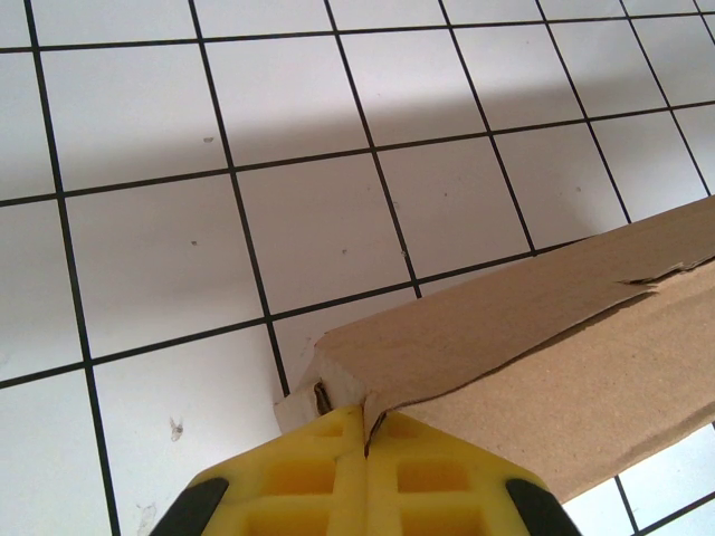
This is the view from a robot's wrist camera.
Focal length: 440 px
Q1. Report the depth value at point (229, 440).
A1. 9.7 in.

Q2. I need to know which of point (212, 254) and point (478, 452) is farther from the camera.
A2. Point (212, 254).

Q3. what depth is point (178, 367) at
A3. 9.8 in.

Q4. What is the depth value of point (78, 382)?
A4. 9.2 in.

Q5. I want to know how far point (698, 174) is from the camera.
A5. 15.4 in.

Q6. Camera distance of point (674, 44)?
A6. 16.9 in.

